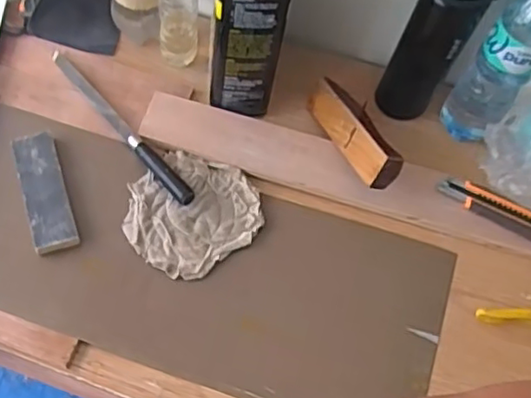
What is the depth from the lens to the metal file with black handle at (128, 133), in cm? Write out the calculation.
Opposite edges: (55, 53), (190, 202)
True span across the view ≈ 28.7 cm
Span in the image = √((190 − 55)² + (202 − 53)²) = 201 px
Focal length ≈ 620 px
Distance from the camera = focal length × true span ÷ span in the image = 620 × 28.7 ÷ 201 = 88.5 cm
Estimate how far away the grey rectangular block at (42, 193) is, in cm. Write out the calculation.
Opposite edges: (28, 136), (59, 251)
True span across the view ≈ 16.0 cm
Span in the image = √((59 − 28)² + (251 − 136)²) = 119 px
Distance from the camera = focal length × true span ÷ span in the image = 620 × 16.0 ÷ 119 = 83.4 cm
